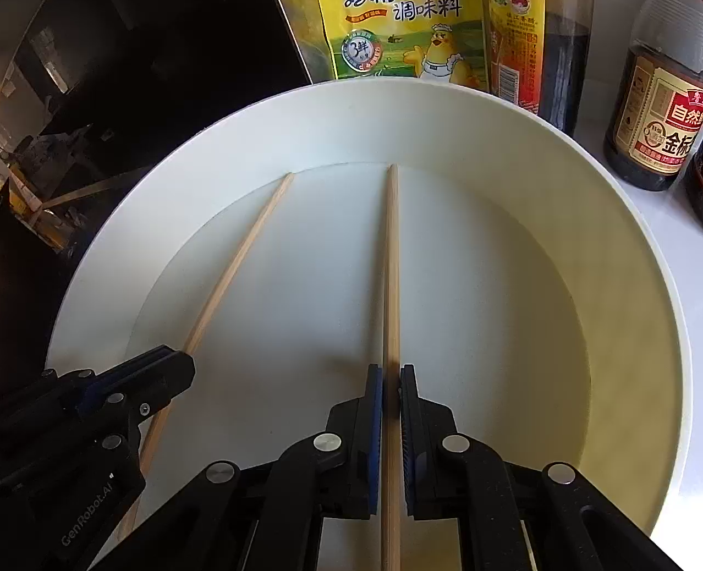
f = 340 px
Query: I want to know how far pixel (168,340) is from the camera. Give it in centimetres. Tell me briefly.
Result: Seen from the camera, pixel (168,340) lies at a depth of 18.3 cm.
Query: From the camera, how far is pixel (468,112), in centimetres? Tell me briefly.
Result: From the lens, pixel (468,112) is about 14.0 cm away.
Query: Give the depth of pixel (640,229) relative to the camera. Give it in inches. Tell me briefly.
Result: Pixel (640,229) appears at a camera distance of 3.1 in.
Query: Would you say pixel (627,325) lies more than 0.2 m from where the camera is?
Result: No.
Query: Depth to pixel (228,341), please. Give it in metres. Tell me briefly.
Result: Measured from the camera, pixel (228,341) is 0.170 m away.
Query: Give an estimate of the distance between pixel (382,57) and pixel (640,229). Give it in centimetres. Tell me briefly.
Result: Taking depth into account, pixel (382,57) and pixel (640,229) are 22.6 cm apart.
